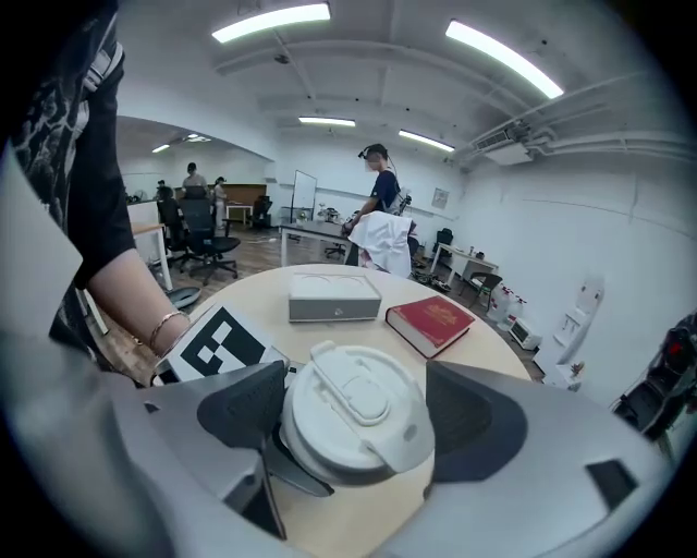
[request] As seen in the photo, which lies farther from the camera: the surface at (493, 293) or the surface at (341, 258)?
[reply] surface at (341, 258)
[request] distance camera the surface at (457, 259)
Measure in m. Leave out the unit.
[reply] 3.93
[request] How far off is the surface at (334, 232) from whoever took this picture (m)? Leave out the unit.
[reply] 1.71
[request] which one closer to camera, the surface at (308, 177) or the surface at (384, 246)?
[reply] surface at (384, 246)
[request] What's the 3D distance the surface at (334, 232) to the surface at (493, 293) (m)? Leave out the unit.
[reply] 2.76
